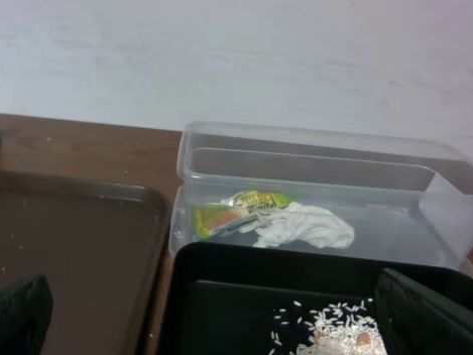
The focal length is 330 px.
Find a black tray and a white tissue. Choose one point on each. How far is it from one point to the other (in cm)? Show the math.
Black tray: pixel (236, 281), depth: about 31.2 cm
White tissue: pixel (300, 222), depth: about 33.4 cm
Difference across the image: about 8.6 cm
Depth difference = 33.4 - 31.2 = 2.2 cm
Straight-line distance = sqrt(difference across the image^2 + depth difference^2) = sqrt(8.6^2 + 2.2^2) = 8.9 cm
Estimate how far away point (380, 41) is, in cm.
52.1
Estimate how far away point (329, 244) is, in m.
0.333
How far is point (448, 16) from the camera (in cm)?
49.6
